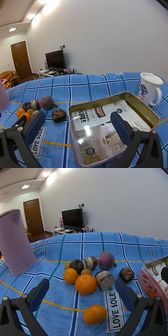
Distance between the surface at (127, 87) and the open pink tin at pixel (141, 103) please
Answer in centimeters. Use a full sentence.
A straight line from the surface at (127, 87) to the open pink tin at pixel (141, 103) would be 12.9 centimetres long.
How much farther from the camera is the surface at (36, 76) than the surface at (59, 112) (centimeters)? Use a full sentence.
Along the optical axis, the surface at (36, 76) lies beyond the surface at (59, 112) by 321.6 centimetres.
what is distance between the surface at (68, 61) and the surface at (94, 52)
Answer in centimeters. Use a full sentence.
The vector from the surface at (68, 61) to the surface at (94, 52) has a length of 66.0 centimetres.
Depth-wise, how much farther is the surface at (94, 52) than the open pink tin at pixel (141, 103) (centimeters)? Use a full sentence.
Along the optical axis, the surface at (94, 52) is offset behind the open pink tin at pixel (141, 103) by 112.5 centimetres.
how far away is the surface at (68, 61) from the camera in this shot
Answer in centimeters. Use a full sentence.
The surface at (68, 61) has a depth from the camera of 170.8 centimetres.
